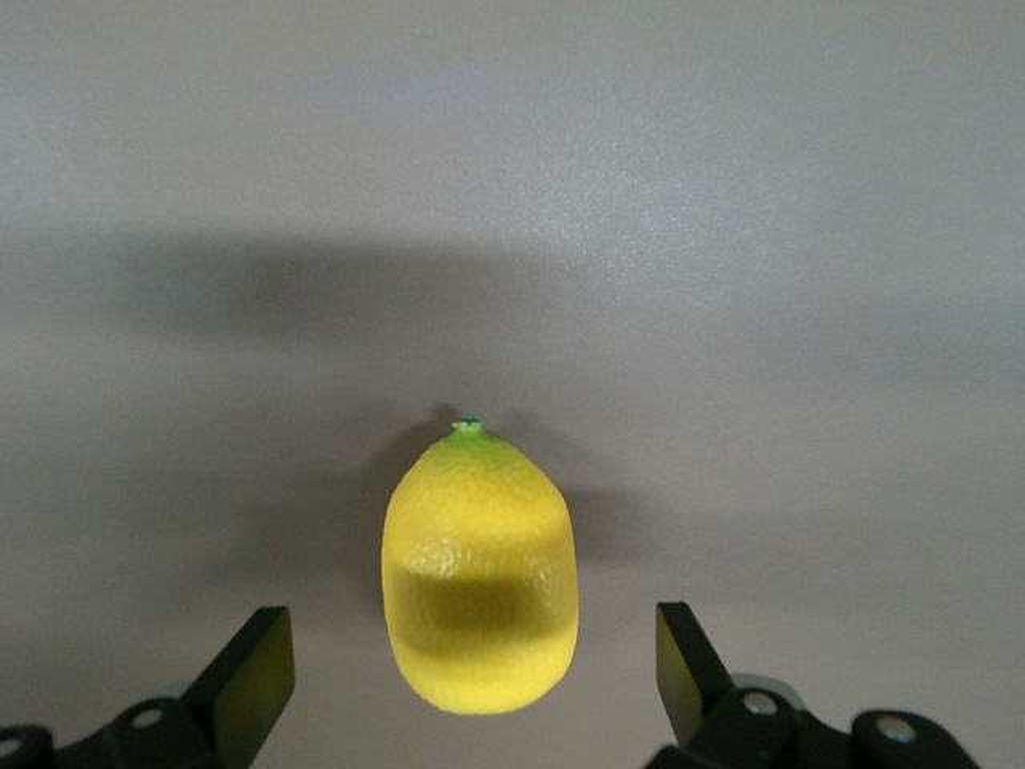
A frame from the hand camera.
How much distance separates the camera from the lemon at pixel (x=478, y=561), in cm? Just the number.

16.6

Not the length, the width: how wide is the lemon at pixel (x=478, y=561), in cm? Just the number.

5.6

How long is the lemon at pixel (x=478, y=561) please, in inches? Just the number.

3.4

